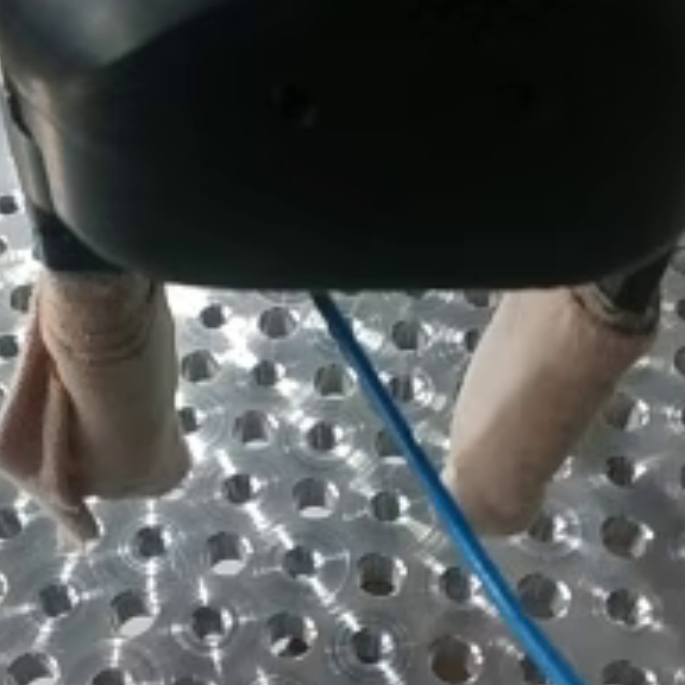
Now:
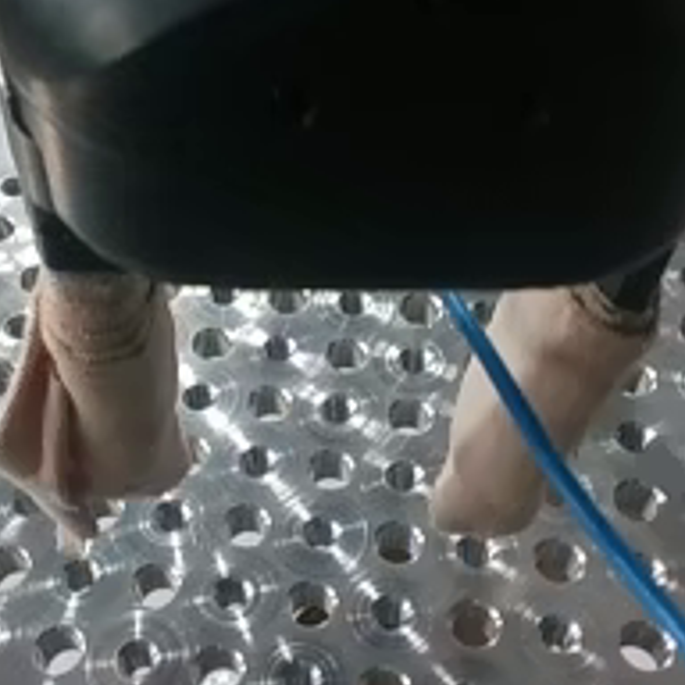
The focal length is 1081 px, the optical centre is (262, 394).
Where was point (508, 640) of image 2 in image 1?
[489, 677]
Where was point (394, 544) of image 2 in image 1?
[376, 575]
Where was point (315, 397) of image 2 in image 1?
[302, 424]
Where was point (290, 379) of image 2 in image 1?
[277, 405]
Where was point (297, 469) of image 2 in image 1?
[281, 497]
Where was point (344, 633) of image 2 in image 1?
[321, 666]
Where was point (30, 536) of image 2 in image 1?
[8, 560]
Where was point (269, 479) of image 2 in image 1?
[251, 507]
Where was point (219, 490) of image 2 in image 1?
[201, 517]
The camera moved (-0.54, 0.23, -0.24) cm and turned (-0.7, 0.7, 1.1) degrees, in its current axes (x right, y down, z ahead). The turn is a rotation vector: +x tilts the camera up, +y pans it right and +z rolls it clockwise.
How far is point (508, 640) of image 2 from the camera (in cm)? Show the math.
Match in image 1: (489, 677)
Lens distortion: small
Without the rotation = (489, 677) rotated by (0.7, -0.7, -1.1) degrees = (480, 658)
Shift in x = 480 - 508 = -28 px
Pixels from centre = 480 - 262 = 218 px
Depth = (focal length * move right - pixels from centre * move ahead) / shift = (1081 * (-0.54) - 218 * (-0.24)) / (-28) = (-583.74 - (-52.32)) / (-28) = -531.42 / (-28) = 19.0 cm
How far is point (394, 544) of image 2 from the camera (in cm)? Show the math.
Match in image 1: (376, 575)
Lens distortion: small
Without the rotation = (376, 575) rotated by (0.7, -0.7, -1.1) degrees = (366, 559)
Shift in x = 366 - 394 = -28 px
Pixels from centre = 366 - 262 = 104 px
Depth = (focal length * move right - pixels from centre * move ahead) / shift = (1081 * (-0.54) - 104 * (-0.24)) / (-28) = (-583.74 - (-24.96)) / (-28) = -558.78 / (-28) = 20.0 cm
